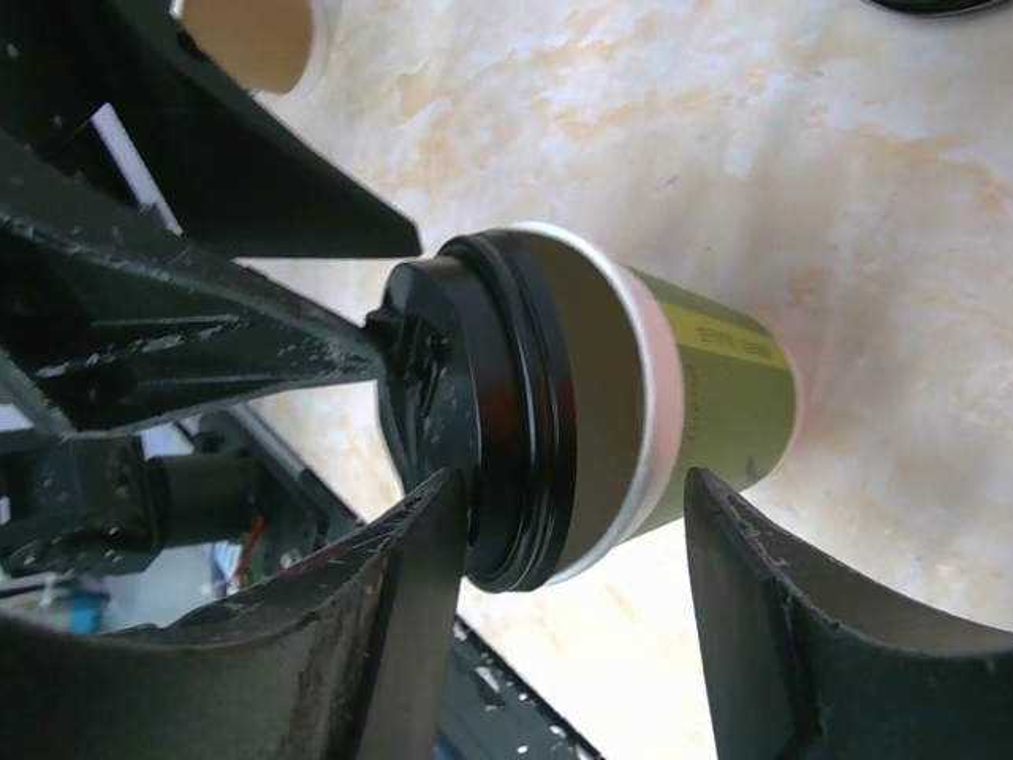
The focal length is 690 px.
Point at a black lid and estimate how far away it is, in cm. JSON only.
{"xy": [474, 391], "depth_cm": 13.6}
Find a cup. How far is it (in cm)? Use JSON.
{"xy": [689, 399], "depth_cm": 16.0}
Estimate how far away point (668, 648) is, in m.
0.267
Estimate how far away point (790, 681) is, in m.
0.076
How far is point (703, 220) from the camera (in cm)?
25.9
